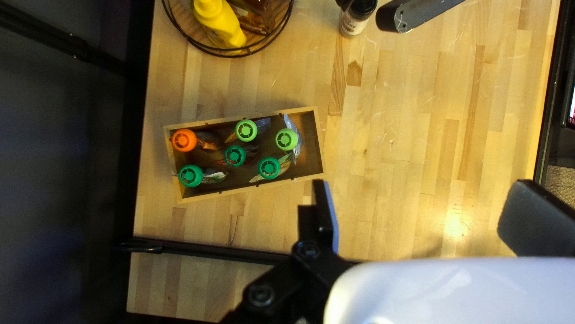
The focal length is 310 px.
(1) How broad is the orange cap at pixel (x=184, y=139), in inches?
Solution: Somewhere near 1.4 inches.
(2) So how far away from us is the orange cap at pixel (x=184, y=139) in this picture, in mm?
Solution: Roughly 446 millimetres from the viewpoint.
